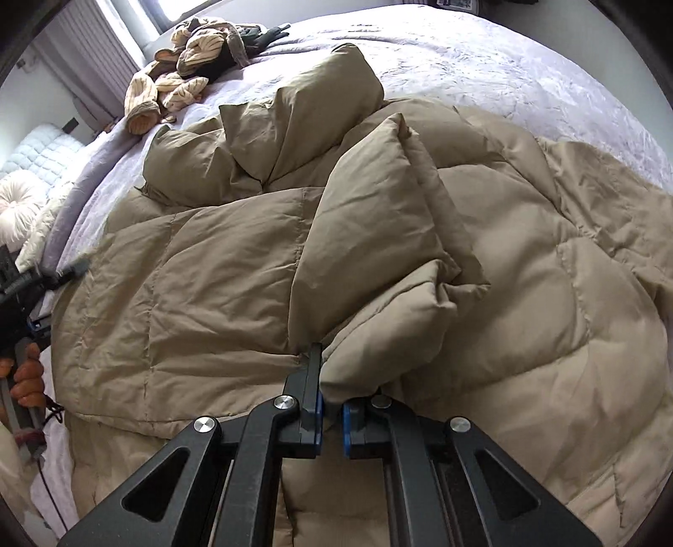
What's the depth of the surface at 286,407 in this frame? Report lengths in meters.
0.075 m
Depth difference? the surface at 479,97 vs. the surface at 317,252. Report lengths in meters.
0.084 m
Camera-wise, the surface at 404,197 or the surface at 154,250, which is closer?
The surface at 404,197
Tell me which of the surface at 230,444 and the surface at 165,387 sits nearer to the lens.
The surface at 230,444
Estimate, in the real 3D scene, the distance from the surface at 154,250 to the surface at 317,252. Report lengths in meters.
0.126 m
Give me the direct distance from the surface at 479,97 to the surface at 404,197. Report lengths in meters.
0.236 m
